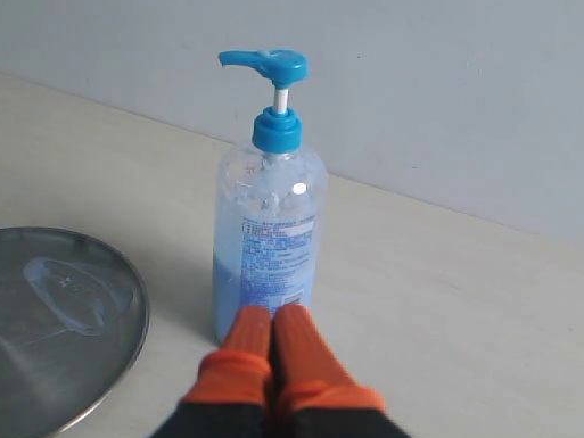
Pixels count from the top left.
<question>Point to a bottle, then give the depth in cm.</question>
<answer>(269,240), 41.2 cm</answer>
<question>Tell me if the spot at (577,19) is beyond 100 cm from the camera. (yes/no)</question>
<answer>No.</answer>
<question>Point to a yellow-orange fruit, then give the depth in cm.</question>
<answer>Yellow-orange fruit not visible.</answer>
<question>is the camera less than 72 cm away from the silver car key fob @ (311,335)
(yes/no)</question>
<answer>Not in frame.</answer>
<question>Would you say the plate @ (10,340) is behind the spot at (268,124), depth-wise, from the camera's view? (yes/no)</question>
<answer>Yes.</answer>
